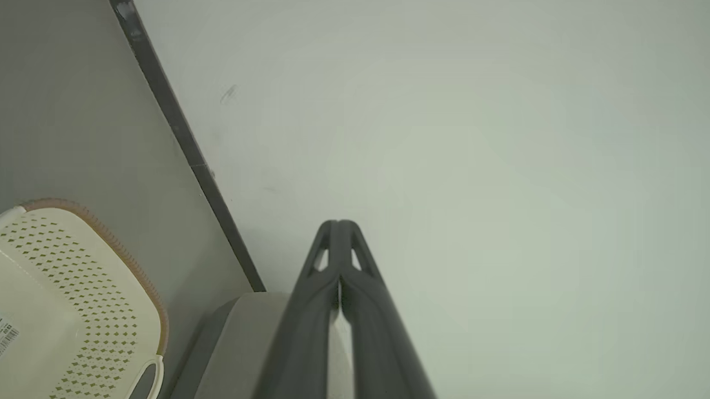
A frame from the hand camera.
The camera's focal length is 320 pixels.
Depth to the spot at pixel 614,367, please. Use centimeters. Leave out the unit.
101.6
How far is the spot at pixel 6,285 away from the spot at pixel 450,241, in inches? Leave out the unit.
34.9
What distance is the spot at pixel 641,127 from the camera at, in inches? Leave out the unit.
25.1
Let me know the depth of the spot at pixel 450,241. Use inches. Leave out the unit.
34.2
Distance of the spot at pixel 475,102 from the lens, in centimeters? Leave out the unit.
70.4
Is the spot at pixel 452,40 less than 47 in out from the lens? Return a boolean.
True
